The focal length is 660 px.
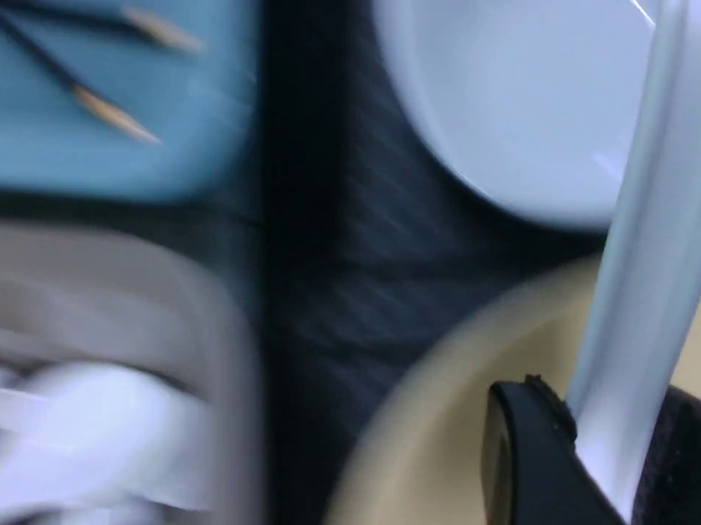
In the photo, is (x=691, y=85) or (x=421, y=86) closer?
(x=691, y=85)

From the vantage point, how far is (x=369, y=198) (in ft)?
0.831

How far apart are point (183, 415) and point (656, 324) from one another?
0.554 feet

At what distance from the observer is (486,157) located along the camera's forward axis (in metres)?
0.228

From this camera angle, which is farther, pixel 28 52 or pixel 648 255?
pixel 28 52

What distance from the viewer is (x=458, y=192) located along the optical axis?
9.81 inches

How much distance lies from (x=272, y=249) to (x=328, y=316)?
0.113 ft

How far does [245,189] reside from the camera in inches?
10.27

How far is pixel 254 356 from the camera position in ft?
0.807

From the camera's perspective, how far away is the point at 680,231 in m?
0.106

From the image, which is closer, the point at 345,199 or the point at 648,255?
the point at 648,255

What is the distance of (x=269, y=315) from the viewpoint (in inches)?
9.78

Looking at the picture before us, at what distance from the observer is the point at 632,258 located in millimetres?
111

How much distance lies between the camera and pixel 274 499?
0.764 feet

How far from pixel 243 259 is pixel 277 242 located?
0.015 m

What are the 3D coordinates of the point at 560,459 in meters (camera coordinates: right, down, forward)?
(0.030, 0.028, 0.095)

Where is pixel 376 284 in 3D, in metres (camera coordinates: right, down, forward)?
(0.010, 0.008, 0.246)

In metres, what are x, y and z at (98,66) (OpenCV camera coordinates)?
(-0.101, -0.079, 0.264)

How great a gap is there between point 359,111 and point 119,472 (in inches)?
6.32

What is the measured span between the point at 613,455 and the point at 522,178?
0.430 feet

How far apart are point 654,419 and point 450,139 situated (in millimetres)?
144
